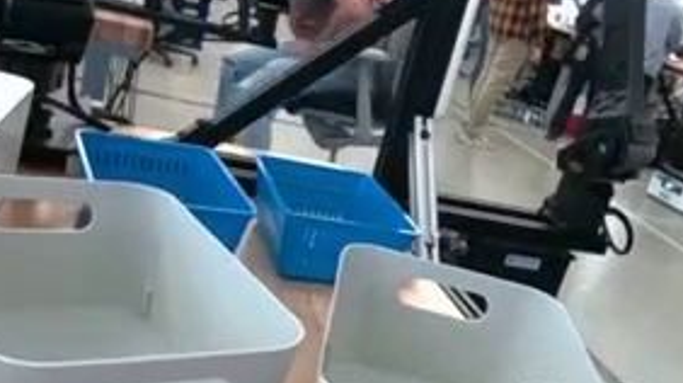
Question: Distance, the spot at pixel (311, 178) to the spot at pixel (214, 204)?
1: 7 centimeters
2: 14 centimeters
Answer: 2

Question: The spot at pixel (20, 309) is how far from the camera?
1: 30 centimeters
2: 47 centimeters
Answer: 2

Question: Depth comparison between the spot at pixel (214, 311) and the spot at pixel (311, 178): which is farther?
1: the spot at pixel (311, 178)
2: the spot at pixel (214, 311)
Answer: 1

Question: Please compare the spot at pixel (180, 304) and the spot at pixel (429, 146) and say which is nearer to the camera.
1: the spot at pixel (180, 304)
2: the spot at pixel (429, 146)
Answer: 1

Question: The spot at pixel (180, 304) from the spot at pixel (214, 311), distance?
1: 9 centimeters
2: 5 centimeters
Answer: 2

Question: What's nearer the camera in this picture, the spot at pixel (214, 204) or the spot at pixel (202, 275)?
1: the spot at pixel (202, 275)
2: the spot at pixel (214, 204)
Answer: 1

